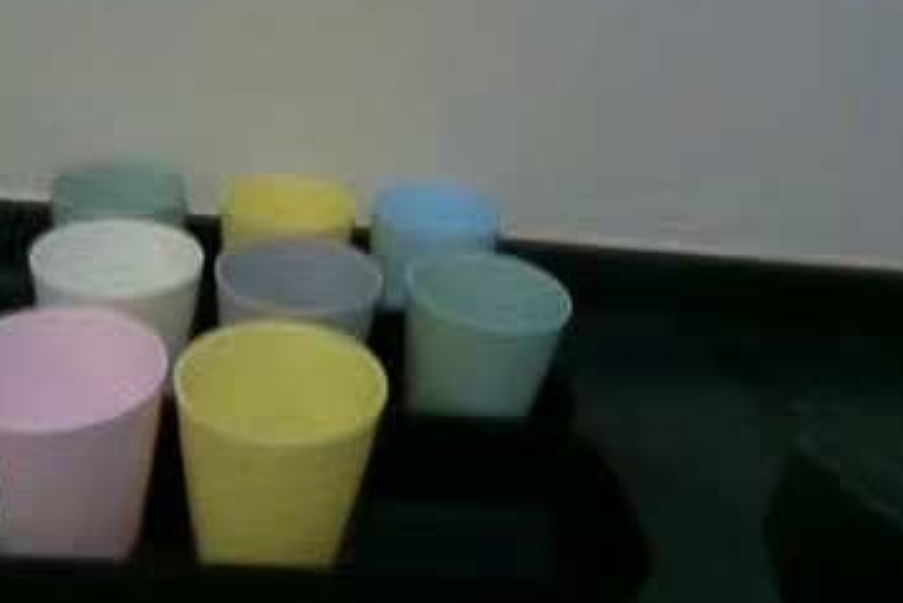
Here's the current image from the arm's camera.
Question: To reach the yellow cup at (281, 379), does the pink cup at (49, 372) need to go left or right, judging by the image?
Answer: right

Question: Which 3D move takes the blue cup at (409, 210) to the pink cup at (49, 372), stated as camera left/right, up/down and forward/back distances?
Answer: left 15.2 centimeters; down 6.5 centimeters; back 15.4 centimeters

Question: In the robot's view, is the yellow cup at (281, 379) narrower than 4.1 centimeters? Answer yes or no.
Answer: no

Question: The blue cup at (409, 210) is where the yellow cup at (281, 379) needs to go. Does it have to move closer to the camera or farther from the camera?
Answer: farther

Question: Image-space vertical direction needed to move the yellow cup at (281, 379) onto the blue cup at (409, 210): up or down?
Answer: up

